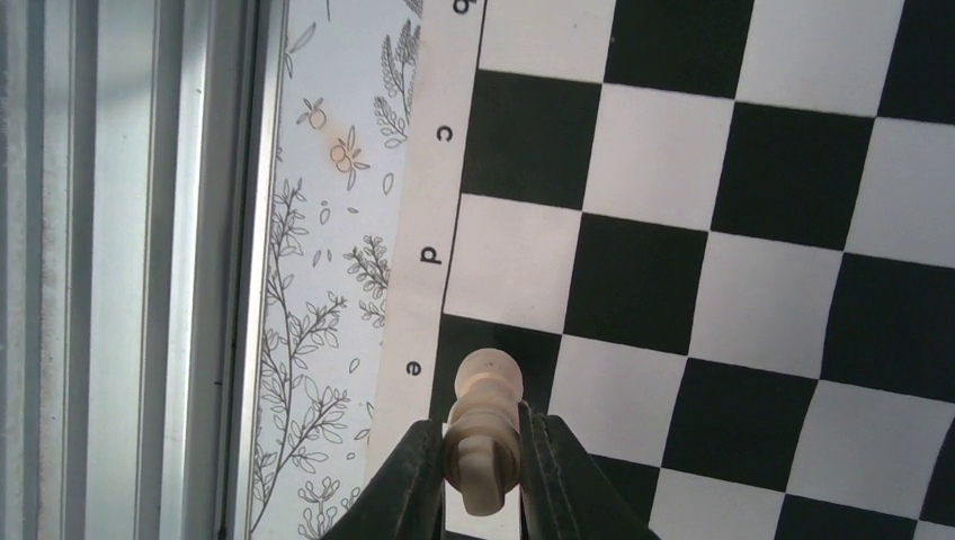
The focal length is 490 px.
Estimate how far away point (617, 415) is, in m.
0.149
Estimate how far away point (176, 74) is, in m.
0.155
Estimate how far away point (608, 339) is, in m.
0.146
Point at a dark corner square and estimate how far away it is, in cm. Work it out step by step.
Location: (794, 162)
Edge pixels: (724, 162), (858, 186)
Apparent size = sqrt((858 - 724)^2 + (186 - 162)^2) = 136 px
Actual size ≈ 3.7 cm
Depth = focal length * actual size / apparent size = 490 * 3.7 / 136 = 13.3 cm
